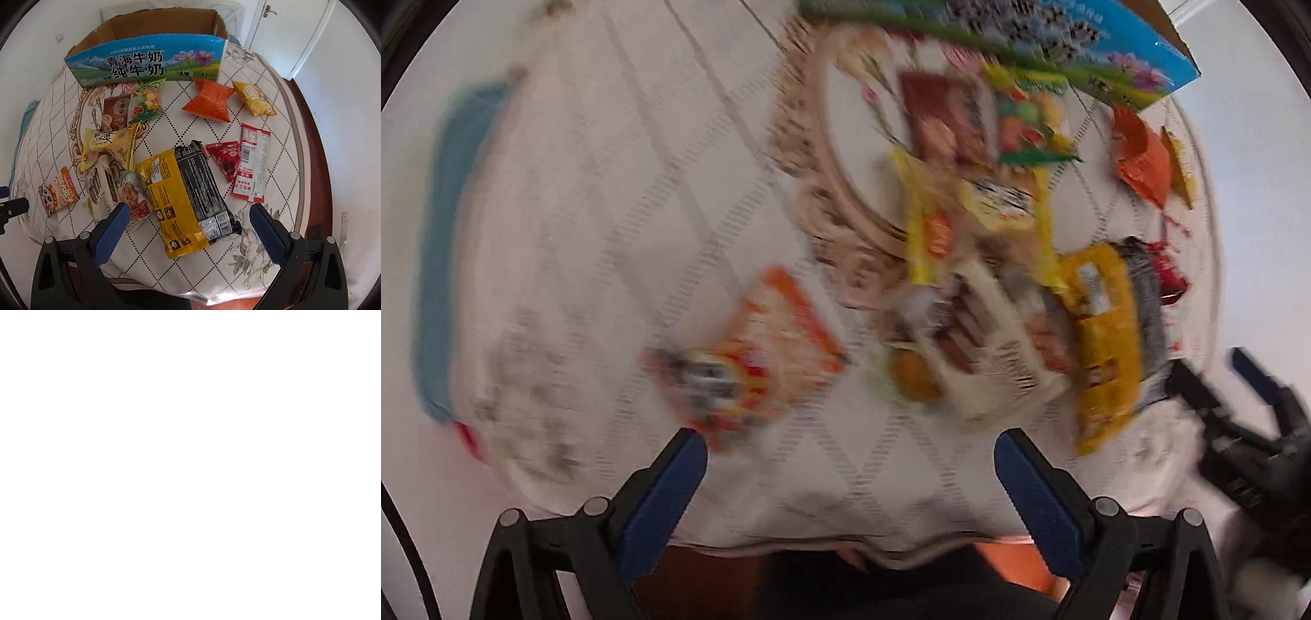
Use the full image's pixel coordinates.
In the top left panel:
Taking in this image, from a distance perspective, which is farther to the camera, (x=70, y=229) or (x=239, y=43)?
(x=239, y=43)

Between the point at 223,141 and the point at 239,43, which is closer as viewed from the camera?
the point at 223,141

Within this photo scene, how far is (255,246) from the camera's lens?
23.3 cm

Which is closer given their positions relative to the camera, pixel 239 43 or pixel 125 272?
pixel 125 272

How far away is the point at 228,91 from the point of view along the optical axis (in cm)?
26.8

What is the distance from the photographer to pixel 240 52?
0.34 meters

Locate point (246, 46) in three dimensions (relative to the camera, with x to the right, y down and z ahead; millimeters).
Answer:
(697, -1397, 1262)

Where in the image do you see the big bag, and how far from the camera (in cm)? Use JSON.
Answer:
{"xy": [188, 198], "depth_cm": 19.8}

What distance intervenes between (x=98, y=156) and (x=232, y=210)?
0.851 ft

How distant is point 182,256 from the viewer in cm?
21.6

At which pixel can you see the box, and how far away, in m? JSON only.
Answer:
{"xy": [152, 64], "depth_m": 0.252}

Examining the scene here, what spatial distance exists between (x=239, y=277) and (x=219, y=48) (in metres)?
0.45

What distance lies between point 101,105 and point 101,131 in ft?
0.25

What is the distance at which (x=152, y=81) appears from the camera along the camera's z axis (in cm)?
28.3

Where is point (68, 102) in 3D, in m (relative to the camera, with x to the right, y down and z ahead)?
(-0.326, -0.163, 0.275)

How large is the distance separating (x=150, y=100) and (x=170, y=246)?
26.3cm

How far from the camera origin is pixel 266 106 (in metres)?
0.28

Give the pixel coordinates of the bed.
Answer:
[234, 19]

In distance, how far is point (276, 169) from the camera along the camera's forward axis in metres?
0.26

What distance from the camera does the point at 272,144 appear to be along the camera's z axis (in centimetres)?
27.3
